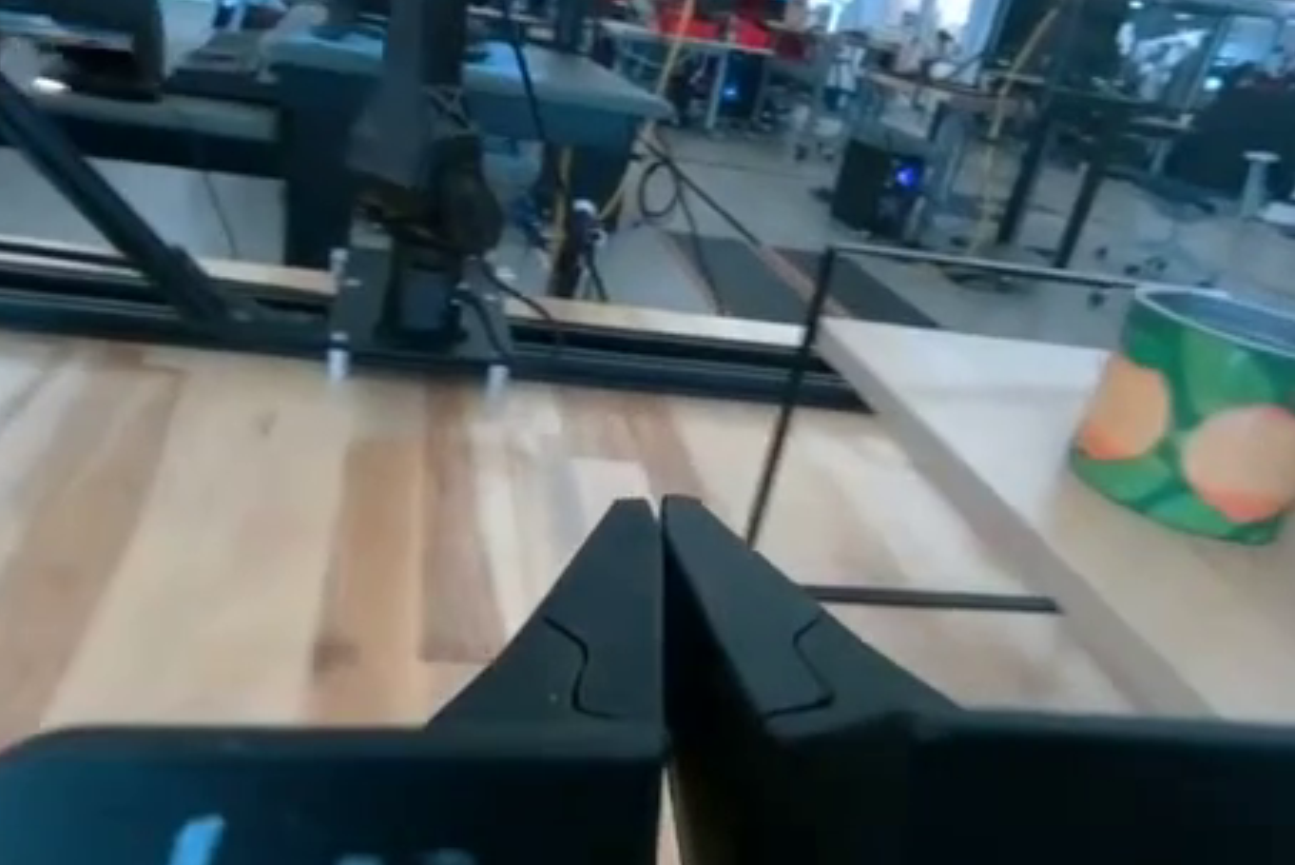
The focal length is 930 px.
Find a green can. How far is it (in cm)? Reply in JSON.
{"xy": [1210, 409], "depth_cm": 26.1}
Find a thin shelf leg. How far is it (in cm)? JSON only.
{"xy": [782, 423], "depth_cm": 42.5}
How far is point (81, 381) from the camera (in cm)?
55.1
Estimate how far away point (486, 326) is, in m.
0.661
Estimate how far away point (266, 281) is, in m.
0.739
